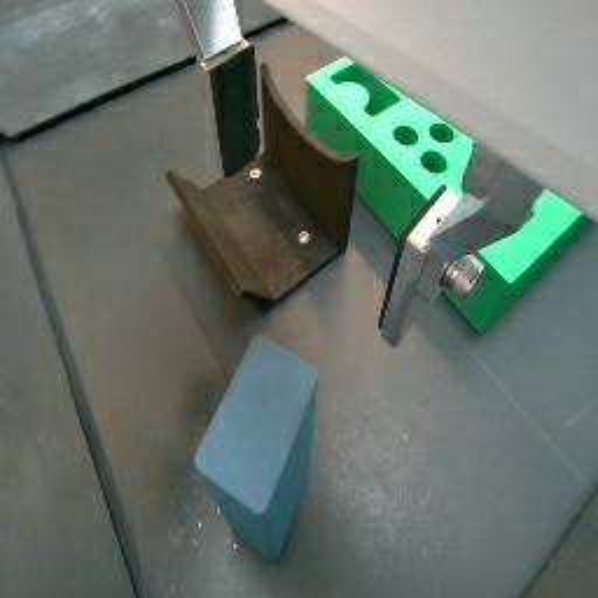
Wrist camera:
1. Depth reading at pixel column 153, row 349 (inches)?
Approximately 10.8 inches
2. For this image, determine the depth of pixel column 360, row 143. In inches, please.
Approximately 12.5 inches
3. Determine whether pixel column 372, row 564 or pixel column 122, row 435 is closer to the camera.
Pixel column 372, row 564
